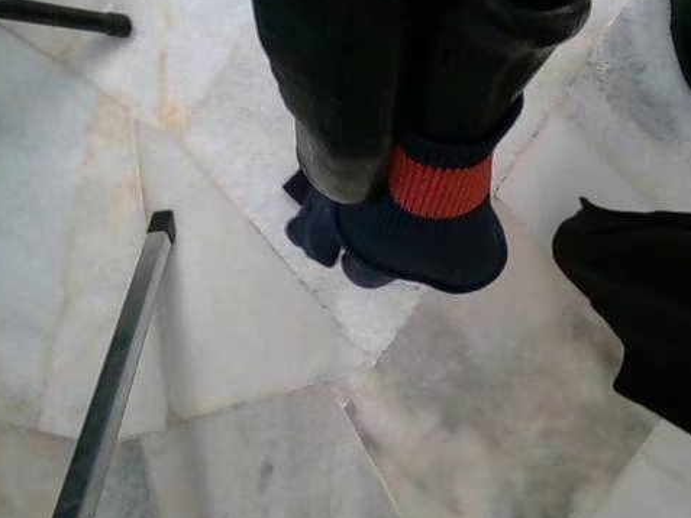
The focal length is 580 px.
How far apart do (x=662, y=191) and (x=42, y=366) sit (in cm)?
71.0

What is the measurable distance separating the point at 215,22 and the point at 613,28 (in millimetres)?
424

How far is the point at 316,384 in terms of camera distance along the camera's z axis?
0.653 metres

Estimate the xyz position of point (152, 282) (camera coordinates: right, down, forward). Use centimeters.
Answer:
(-18.2, 2.2, 56.2)

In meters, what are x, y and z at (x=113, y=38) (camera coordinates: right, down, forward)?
(-0.246, -0.236, 0.624)

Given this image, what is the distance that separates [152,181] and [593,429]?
1.841ft

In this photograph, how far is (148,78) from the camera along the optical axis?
2.055 ft

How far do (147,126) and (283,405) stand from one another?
1.114 ft

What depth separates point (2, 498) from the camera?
68.9 cm

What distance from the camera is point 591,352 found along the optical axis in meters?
0.633

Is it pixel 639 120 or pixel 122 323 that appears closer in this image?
pixel 122 323

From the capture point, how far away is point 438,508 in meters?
0.665

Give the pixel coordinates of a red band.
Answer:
(435, 200)

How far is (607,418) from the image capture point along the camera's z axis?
0.643 meters

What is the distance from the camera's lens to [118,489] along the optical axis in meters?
0.679

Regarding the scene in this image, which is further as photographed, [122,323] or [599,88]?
[599,88]

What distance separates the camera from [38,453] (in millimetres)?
681
